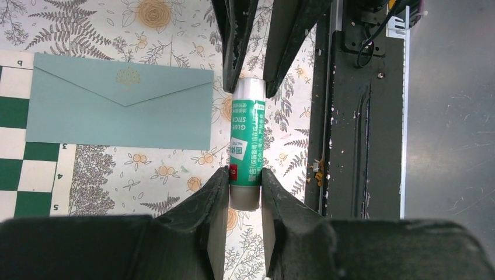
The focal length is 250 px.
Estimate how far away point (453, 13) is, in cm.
42.3
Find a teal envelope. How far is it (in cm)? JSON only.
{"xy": [104, 102], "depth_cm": 31.7}
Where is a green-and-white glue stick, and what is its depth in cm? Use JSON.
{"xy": [248, 97], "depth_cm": 13.3}
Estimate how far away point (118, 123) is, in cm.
31.9
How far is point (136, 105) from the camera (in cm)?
32.4
